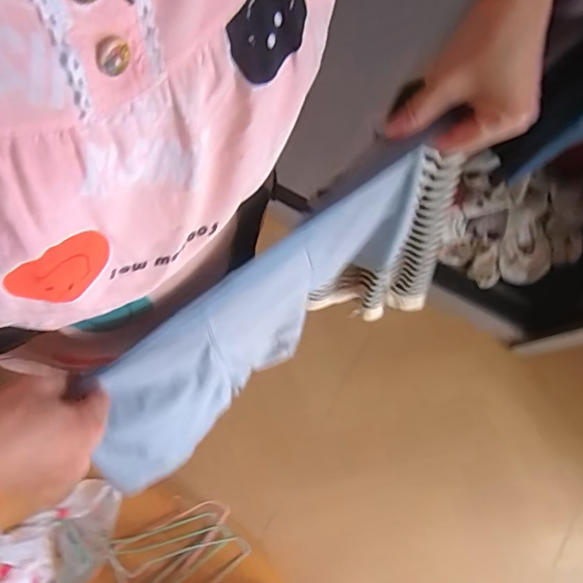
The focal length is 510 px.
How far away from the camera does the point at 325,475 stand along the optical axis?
1315 mm

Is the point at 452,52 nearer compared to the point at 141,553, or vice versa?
the point at 452,52

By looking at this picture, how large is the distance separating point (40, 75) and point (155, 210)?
10.4 cm

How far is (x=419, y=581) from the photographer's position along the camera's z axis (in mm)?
1225

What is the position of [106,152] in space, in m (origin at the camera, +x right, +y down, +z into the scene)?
(-0.087, -0.065, 0.226)

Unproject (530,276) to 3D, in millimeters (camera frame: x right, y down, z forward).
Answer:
(483, -27, 1186)

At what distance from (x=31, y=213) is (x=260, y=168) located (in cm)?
13.6

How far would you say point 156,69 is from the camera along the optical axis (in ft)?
0.695

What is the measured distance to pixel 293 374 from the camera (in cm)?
117.0

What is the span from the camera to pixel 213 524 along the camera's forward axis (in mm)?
857

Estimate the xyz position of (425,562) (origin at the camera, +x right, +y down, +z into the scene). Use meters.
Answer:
(0.299, 0.637, 1.243)

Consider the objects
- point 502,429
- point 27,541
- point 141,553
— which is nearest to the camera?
point 27,541

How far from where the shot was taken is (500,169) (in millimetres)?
1052

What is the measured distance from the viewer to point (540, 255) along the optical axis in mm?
1163

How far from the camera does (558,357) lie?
4.236 feet

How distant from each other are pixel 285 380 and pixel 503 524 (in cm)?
58.8

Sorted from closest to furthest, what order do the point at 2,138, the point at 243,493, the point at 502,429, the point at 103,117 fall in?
the point at 2,138 → the point at 103,117 → the point at 243,493 → the point at 502,429

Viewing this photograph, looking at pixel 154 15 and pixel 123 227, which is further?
pixel 123 227

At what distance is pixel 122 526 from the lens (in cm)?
83.3

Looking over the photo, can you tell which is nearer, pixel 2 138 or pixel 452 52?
pixel 2 138

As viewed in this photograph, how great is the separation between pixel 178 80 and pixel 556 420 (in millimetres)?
1272

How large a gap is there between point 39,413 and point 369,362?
1.156 metres

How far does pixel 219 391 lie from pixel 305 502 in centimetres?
85.9
